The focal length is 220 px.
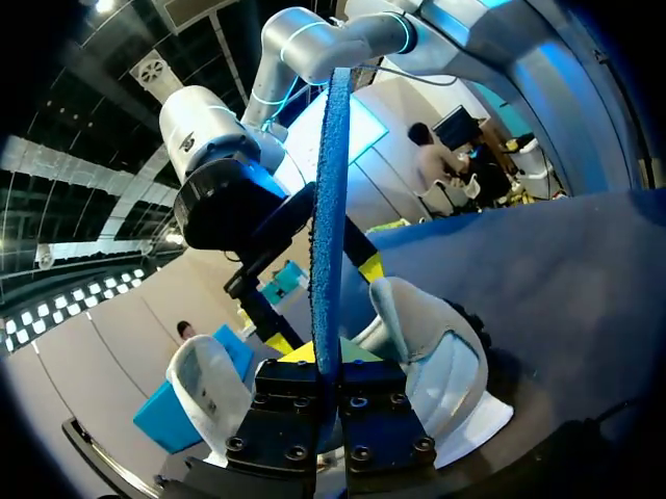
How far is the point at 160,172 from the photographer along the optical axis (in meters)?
3.582

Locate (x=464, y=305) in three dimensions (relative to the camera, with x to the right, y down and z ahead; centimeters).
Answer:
(14.6, 5.5, 20.5)

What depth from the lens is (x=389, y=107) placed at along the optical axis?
202.6 cm

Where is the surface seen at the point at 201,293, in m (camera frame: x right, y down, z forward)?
(-1.556, 0.465, 2.282)

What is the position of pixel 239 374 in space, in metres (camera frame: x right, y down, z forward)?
(-0.244, 0.321, 0.490)

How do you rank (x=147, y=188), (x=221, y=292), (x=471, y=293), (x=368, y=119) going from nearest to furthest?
1. (x=471, y=293)
2. (x=368, y=119)
3. (x=221, y=292)
4. (x=147, y=188)

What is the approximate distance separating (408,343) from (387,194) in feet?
6.777

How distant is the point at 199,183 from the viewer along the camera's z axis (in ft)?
0.366

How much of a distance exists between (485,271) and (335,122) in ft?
0.806

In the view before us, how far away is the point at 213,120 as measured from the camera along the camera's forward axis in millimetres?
174

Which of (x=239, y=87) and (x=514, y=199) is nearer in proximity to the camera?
(x=514, y=199)

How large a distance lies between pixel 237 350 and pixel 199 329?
2.007 m

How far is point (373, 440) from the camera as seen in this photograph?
0.047 meters

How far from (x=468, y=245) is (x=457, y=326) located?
0.848 ft

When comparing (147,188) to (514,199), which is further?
(147,188)

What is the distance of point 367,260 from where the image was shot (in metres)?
0.159

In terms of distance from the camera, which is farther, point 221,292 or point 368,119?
point 221,292

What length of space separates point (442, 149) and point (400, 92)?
1202mm

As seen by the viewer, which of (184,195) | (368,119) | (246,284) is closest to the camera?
(184,195)

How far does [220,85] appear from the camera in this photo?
3.134m

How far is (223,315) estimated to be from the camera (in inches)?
92.26

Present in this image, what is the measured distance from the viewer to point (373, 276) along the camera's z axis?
0.158 meters

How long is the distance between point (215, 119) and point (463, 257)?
36.3 cm
